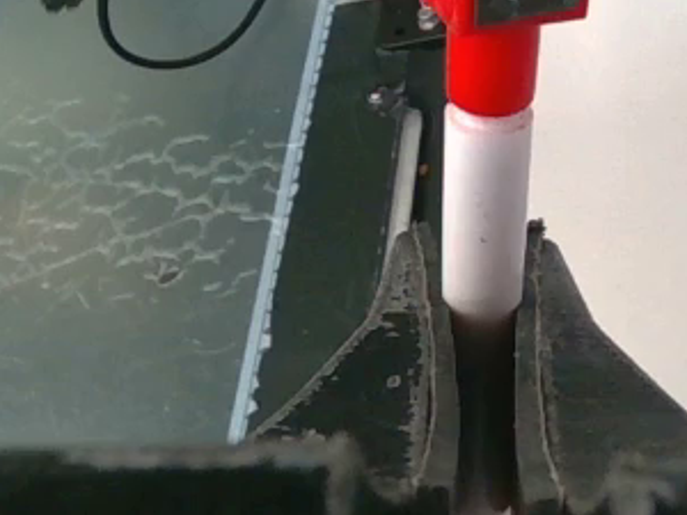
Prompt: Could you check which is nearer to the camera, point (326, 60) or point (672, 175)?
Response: Point (672, 175) is the nearer one.

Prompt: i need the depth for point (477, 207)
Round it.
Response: That's 10 centimeters.

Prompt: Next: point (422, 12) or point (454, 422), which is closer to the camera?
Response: The nearer one is point (454, 422).

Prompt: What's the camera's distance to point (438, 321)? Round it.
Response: Approximately 11 centimeters.

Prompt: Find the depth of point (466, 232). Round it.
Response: I'd say 10 centimeters.

